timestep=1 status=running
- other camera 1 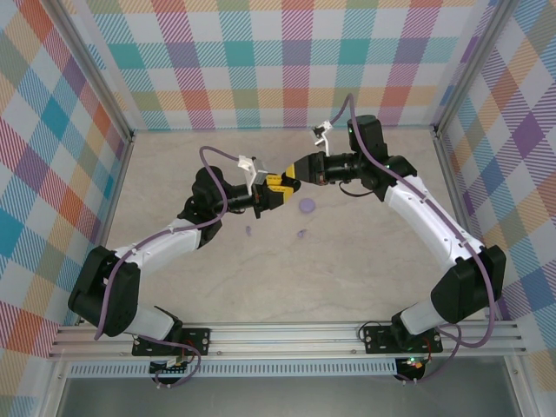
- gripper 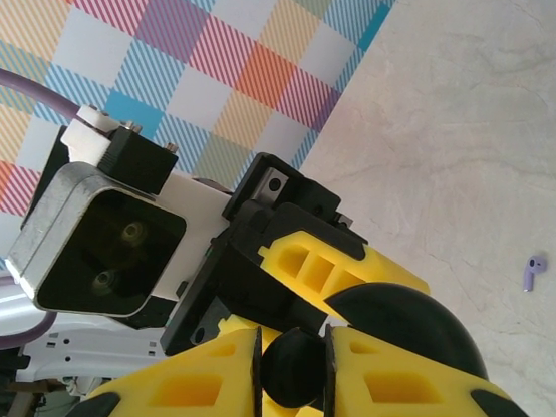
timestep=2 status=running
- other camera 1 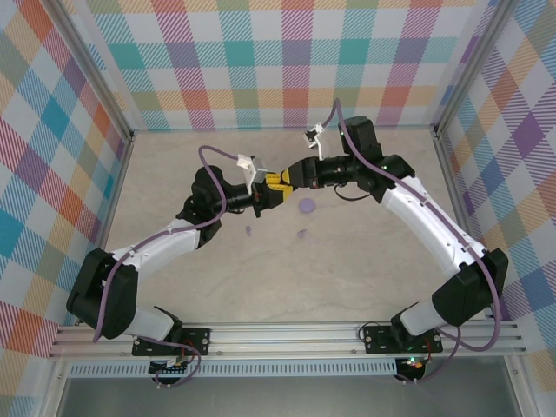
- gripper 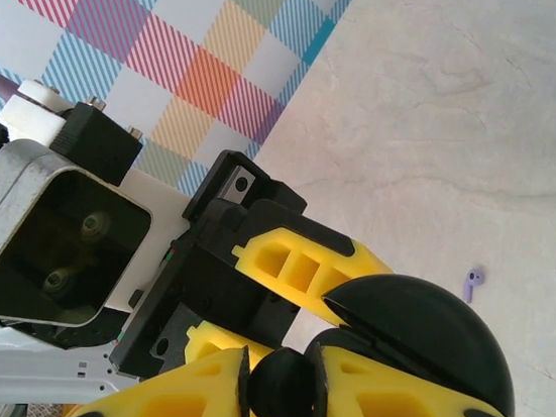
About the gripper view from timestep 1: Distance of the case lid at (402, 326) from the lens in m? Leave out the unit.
0.090
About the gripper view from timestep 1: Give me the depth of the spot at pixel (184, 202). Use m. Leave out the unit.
0.158
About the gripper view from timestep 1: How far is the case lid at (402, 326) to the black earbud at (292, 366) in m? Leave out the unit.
0.027
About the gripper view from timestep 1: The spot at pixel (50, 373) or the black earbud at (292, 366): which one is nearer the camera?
black earbud at (292, 366)
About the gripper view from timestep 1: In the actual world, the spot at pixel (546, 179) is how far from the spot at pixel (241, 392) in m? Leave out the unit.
0.396
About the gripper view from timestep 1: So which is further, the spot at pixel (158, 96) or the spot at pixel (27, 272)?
spot at pixel (158, 96)
